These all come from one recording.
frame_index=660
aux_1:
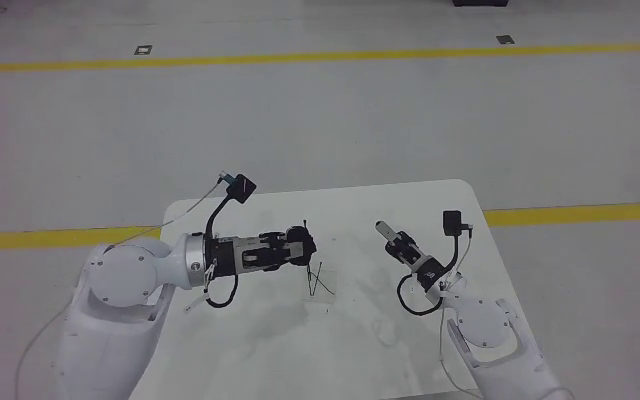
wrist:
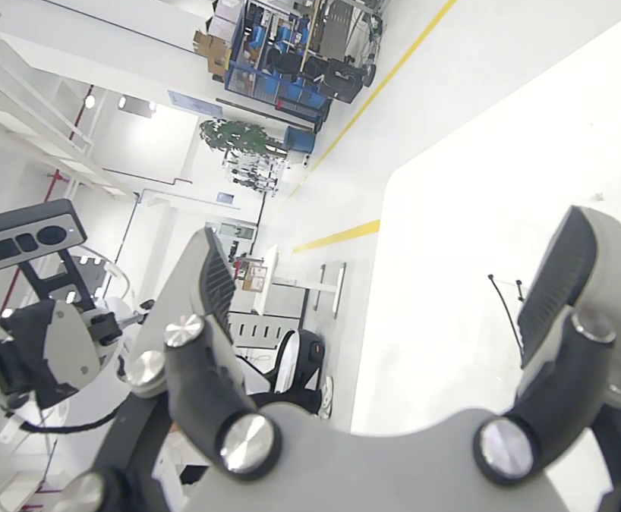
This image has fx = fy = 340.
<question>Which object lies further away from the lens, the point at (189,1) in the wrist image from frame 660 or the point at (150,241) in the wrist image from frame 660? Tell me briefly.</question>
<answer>My answer is the point at (150,241) in the wrist image from frame 660.</answer>
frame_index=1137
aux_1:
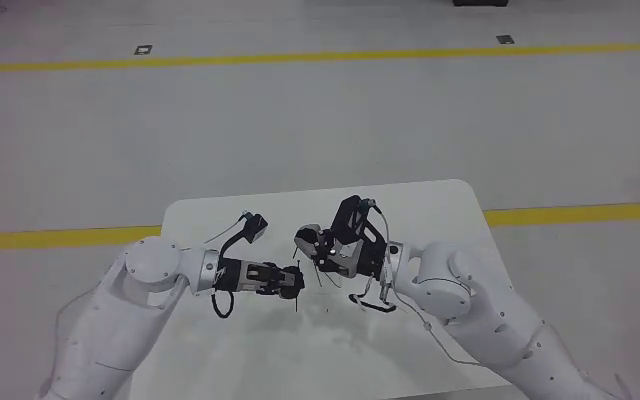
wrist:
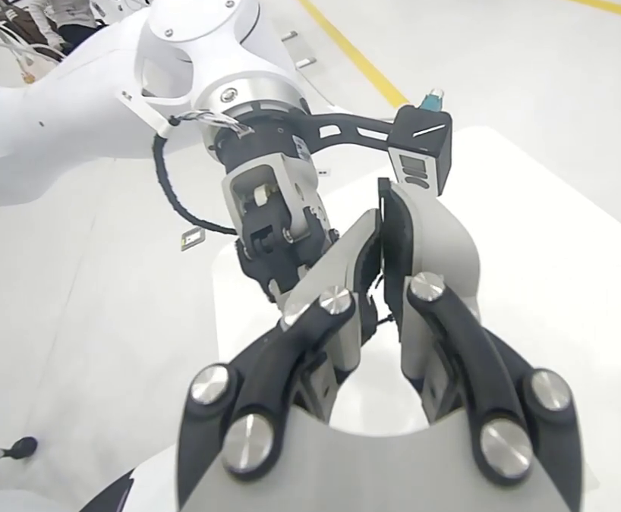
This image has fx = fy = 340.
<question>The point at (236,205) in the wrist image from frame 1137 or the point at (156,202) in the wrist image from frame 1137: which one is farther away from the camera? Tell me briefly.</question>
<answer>The point at (156,202) in the wrist image from frame 1137, I'd say.</answer>
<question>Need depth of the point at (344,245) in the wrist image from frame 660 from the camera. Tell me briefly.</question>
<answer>Close to 3.26 metres.</answer>
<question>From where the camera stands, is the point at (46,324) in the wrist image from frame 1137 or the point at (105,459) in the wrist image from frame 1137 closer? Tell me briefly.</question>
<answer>It looks like the point at (105,459) in the wrist image from frame 1137 is nearer.</answer>
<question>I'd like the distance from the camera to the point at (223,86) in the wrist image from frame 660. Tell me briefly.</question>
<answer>Its depth is about 5.31 metres.</answer>
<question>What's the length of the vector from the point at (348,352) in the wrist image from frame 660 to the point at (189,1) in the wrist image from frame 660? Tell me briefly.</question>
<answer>Roughly 6.28 metres in a straight line.</answer>
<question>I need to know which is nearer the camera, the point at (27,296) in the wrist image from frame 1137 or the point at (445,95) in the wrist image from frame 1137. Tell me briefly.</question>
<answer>That's the point at (445,95) in the wrist image from frame 1137.</answer>
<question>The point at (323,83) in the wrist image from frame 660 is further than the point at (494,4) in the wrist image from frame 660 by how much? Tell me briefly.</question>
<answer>Estimated 2.40 metres.</answer>
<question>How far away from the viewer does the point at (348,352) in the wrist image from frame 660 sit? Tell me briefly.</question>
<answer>Roughly 2.68 metres from the viewpoint.</answer>
